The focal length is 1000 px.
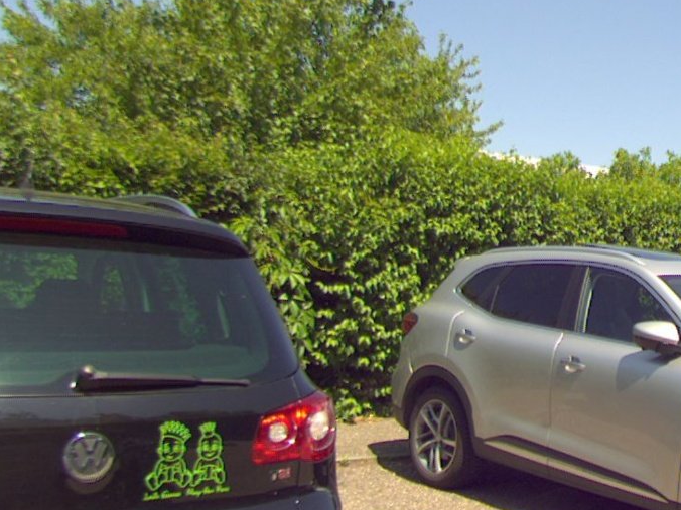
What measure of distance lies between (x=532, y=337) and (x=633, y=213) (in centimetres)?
483

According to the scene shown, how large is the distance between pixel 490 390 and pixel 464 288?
2.73 ft

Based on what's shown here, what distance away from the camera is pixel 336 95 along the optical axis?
10.1m

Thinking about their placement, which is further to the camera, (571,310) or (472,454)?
(472,454)

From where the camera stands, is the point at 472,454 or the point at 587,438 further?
the point at 472,454

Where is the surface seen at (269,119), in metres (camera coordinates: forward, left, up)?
(10.41, 0.64, 1.28)

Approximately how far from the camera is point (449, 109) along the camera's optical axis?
45.8ft

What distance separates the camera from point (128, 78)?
10.6m

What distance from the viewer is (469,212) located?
946 centimetres

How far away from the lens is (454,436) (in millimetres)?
6713

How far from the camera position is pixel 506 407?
6.18 m

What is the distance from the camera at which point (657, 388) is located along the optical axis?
508 centimetres

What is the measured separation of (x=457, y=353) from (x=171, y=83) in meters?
5.14

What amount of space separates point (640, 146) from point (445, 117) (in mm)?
33250

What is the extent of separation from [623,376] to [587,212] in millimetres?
5102

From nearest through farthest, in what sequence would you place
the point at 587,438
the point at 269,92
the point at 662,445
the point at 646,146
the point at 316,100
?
the point at 662,445, the point at 587,438, the point at 316,100, the point at 269,92, the point at 646,146

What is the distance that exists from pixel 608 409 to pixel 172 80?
6.37 meters

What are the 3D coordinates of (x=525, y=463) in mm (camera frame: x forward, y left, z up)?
(6057, -1135, -1242)

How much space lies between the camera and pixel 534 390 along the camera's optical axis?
5.99 metres

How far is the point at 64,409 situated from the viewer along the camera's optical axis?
2619mm

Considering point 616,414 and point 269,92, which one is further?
point 269,92

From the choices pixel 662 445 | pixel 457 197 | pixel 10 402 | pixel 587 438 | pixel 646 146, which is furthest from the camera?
pixel 646 146

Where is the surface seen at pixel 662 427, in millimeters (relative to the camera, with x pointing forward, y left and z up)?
(5035, -1688, -869)
